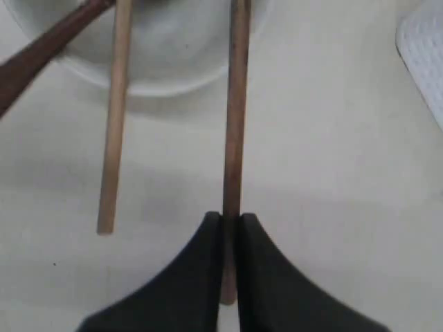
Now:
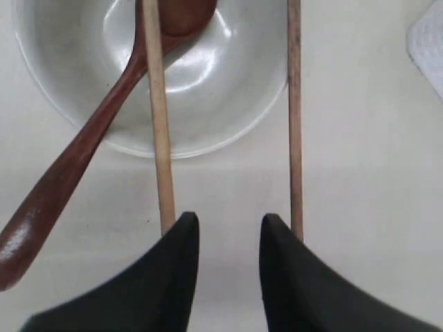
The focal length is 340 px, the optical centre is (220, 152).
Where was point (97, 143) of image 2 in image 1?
[47, 59]
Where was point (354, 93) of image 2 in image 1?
[335, 76]
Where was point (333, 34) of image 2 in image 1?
[322, 12]
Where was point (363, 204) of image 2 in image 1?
[326, 192]
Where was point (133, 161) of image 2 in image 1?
[97, 105]
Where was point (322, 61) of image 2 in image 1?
[307, 38]
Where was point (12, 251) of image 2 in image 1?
out of view
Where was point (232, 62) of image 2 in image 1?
[213, 19]
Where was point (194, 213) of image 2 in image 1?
on the gripper
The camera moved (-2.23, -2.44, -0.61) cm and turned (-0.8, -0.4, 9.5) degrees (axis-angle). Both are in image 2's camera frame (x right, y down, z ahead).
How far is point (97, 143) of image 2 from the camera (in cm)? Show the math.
In image 1: (47, 59)
Lens distortion: small
Without the rotation = (47, 59) rotated by (0.8, 0.4, -9.5) degrees = (36, 84)
Disparity in x = 36 - 97 = -61 px
Pixels from centre = 36 - 220 = -184 px
Depth = (focal length * move right - pixels from centre * move ahead) / disparity = (340 * (-2.23) - (-184) * (-0.61)) / (-61) = (-758.2 - 112.24) / (-61) = -870.44 / (-61) = 14.3 cm
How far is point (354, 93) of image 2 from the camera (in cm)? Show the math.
In image 1: (335, 76)
Lens distortion: small
Without the rotation = (335, 76) rotated by (0.8, 0.4, -9.5) degrees = (323, 53)
Disparity in y = 53 - 93 = -40 px
Pixels from centre = 53 - 152 = -99 px
Depth = (focal length * move down - pixels from centre * move ahead) / disparity = (340 * (-2.44) - (-99) * (-0.61)) / (-40) = (-829.6 - 60.39) / (-40) = -889.99 / (-40) = 22.2 cm
